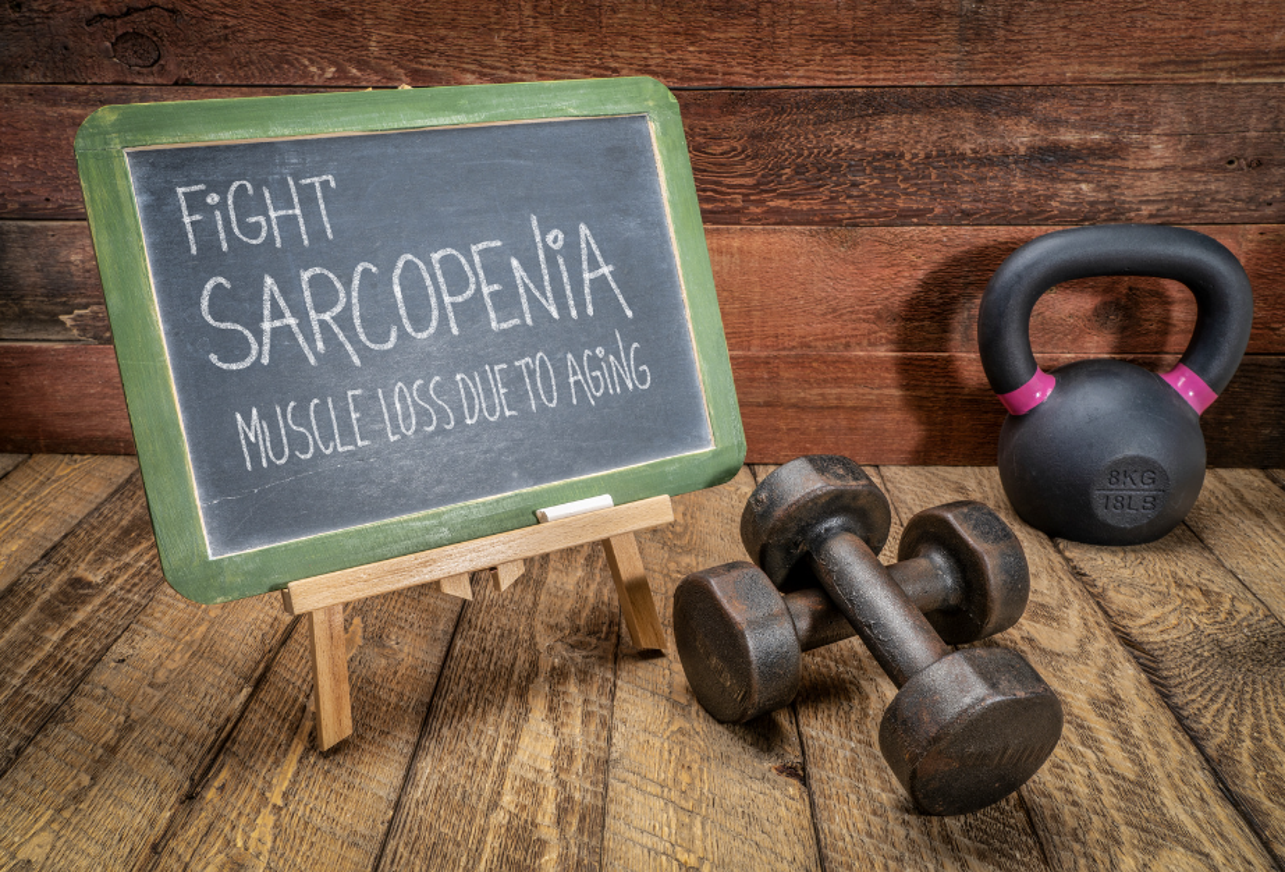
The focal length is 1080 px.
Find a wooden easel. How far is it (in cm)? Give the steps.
Position in the image: (457, 582)
Endpoints: (312, 638), (671, 521)
Span in the image = sqrt((671 - 312)^2 + (638 - 521)^2) = 378 px
Real span: about 20.4 cm
Distance = focal length * real span / span in the image = 1080 * 20.4 / 378 = 58.3 cm
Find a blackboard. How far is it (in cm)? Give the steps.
Position in the image: (405, 319)
Endpoints: (116, 336), (712, 297)
Span in the image = sqrt((712 - 116)^2 + (336 - 297)^2) = 597 px
Real span: about 31.8 cm
Distance = focal length * real span / span in the image = 1080 * 31.8 / 597 = 57.5 cm
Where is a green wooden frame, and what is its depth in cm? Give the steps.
Position in the image: (371, 117)
Endpoints: (114, 335), (710, 290)
Span in the image = sqrt((710 - 114)^2 + (335 - 290)^2) = 598 px
Real span: about 30.8 cm
Distance = focal length * real span / span in the image = 1080 * 30.8 / 598 = 55.6 cm
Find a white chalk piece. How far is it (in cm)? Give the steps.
Position in the image: (574, 509)
Endpoints: (538, 517), (610, 499)
Span in the image = sqrt((610 - 538)^2 + (517 - 499)^2) = 74 px
Real span: about 4.1 cm
Distance = focal length * real span / span in the image = 1080 * 4.1 / 74 = 59.8 cm
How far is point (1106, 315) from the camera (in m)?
0.876
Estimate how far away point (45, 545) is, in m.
0.784
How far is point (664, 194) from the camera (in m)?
0.631
